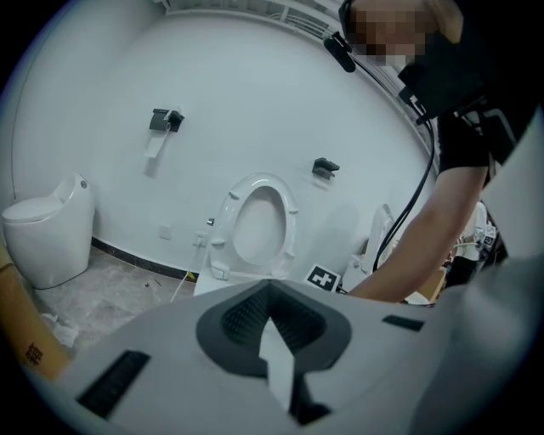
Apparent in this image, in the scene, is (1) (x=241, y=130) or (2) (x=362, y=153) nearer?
(1) (x=241, y=130)

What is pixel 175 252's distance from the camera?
75.6 cm

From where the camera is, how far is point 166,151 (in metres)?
0.632

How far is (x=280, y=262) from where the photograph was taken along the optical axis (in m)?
0.517

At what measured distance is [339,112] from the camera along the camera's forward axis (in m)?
0.870

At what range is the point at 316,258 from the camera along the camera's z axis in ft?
3.439

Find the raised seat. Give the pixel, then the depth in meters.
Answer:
(262, 182), 0.511 meters

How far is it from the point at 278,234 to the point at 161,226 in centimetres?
77.7

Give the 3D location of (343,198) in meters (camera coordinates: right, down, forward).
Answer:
(0.625, -0.163, 1.015)

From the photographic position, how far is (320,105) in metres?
0.818

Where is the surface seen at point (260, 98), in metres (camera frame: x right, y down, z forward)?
(-0.074, -0.836, 0.707)

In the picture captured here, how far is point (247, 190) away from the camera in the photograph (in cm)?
49.0

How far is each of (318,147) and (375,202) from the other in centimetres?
87.3

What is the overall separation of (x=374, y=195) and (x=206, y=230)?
5.142 feet

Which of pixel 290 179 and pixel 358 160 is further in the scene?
pixel 358 160

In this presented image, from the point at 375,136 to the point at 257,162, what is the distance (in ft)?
4.364

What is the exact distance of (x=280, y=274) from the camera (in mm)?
510

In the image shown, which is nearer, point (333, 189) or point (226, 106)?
point (226, 106)
